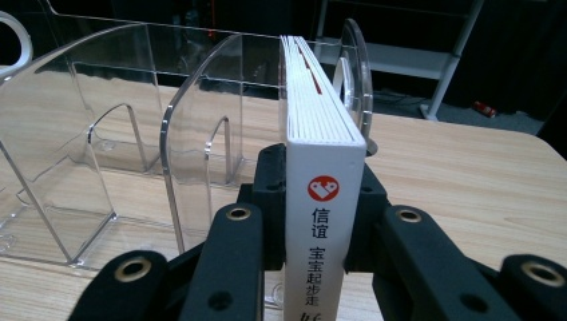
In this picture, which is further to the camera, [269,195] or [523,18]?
[523,18]

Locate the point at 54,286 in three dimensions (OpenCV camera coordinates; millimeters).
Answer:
(-146, 80, 184)

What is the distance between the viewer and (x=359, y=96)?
0.108m

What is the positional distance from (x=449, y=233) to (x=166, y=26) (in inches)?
11.15

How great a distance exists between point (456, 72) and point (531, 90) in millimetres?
520

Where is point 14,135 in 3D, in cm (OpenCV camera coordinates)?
(-12.8, -1.2, 13.8)

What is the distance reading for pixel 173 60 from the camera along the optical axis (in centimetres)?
23.7

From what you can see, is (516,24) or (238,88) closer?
(238,88)

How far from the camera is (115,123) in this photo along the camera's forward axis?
33.4cm

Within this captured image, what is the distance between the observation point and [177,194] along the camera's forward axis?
14.0 centimetres

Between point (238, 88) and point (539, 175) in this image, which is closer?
point (238, 88)

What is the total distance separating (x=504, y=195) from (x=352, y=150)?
0.994ft

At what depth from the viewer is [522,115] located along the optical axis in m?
2.022

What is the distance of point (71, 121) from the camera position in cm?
17.1

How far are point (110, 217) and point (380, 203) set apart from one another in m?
0.217

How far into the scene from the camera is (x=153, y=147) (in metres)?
0.265

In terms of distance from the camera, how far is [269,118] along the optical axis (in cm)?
37.2
